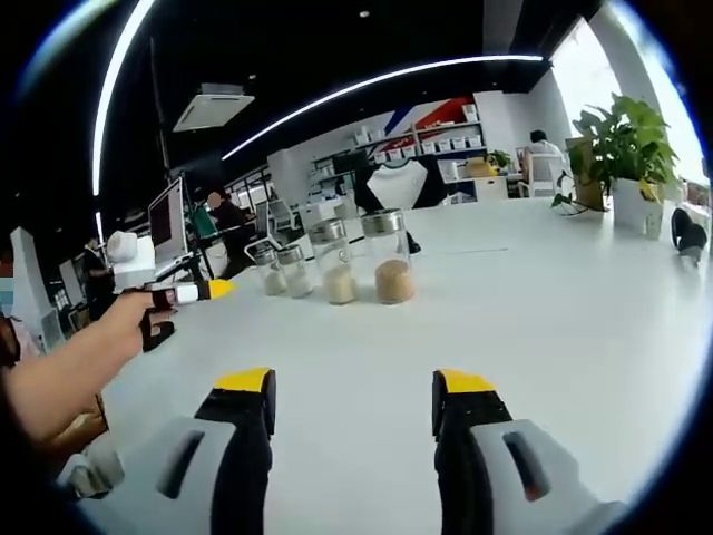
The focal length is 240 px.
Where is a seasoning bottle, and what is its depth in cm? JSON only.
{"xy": [384, 229], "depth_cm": 29.2}
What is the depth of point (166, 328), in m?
0.377
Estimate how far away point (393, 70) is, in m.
2.646
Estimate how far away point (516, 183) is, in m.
2.225
